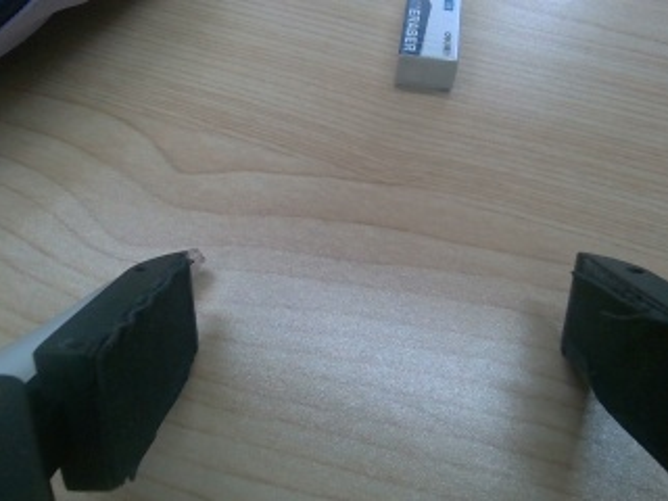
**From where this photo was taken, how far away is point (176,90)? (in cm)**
I'd estimate 14.0cm.

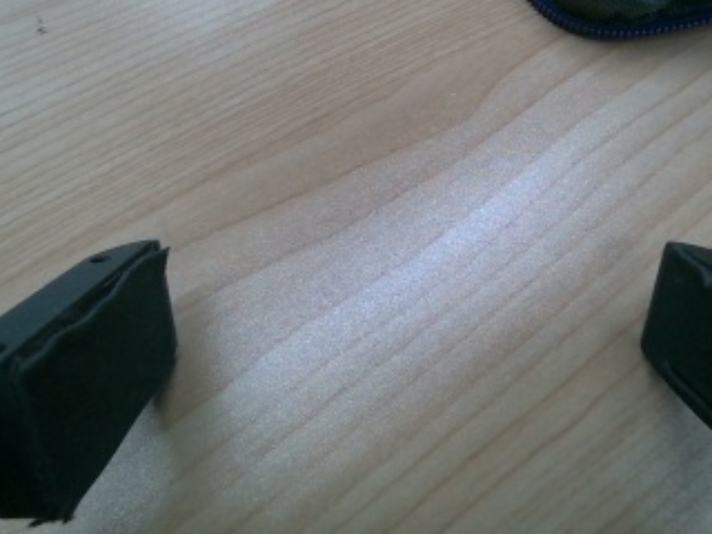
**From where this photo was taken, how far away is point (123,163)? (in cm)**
I'd estimate 11.5cm.

